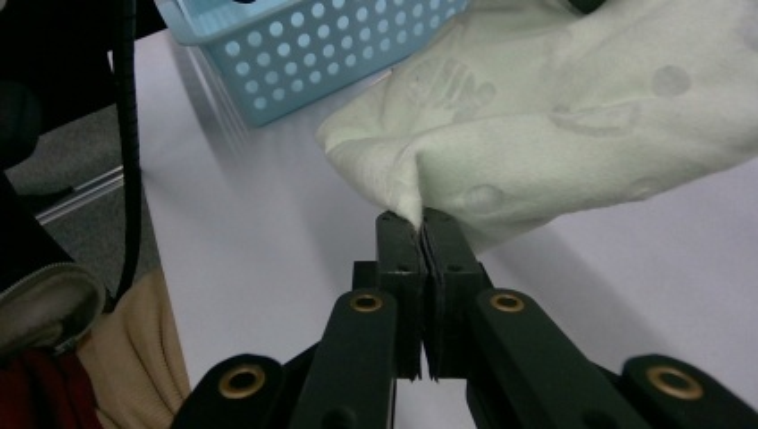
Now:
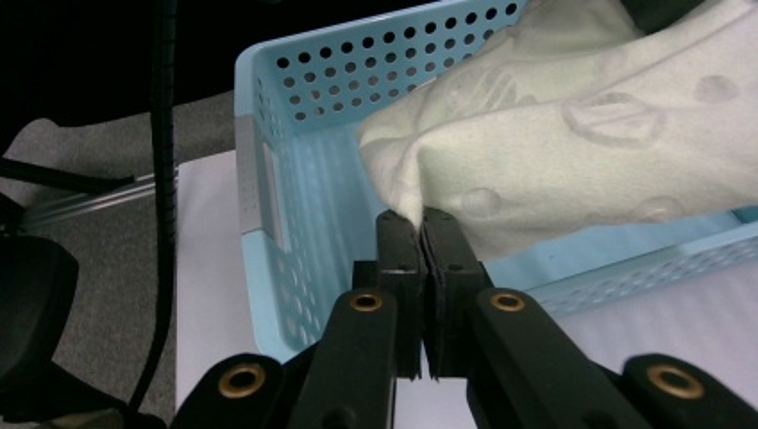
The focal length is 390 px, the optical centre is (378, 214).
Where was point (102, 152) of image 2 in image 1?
[33, 174]
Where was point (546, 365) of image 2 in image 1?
on the gripper
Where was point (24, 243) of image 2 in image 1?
out of view
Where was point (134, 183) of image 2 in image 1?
[75, 192]
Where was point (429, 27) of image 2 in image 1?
out of view
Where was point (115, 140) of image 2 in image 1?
[43, 160]
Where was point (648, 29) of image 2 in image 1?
moved
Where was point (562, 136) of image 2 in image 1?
moved
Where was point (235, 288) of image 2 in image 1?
[172, 107]
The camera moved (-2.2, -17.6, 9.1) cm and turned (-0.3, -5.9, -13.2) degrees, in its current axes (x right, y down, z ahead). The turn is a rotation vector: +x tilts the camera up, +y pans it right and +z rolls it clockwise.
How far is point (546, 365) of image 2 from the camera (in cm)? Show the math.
Match in image 1: it moves with the camera, so can't triangulate
Depth by eye: about 5.3 cm
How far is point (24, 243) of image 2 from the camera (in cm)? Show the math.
Match in image 1: out of view, so can't triangulate
Depth by eye: about 22.3 cm
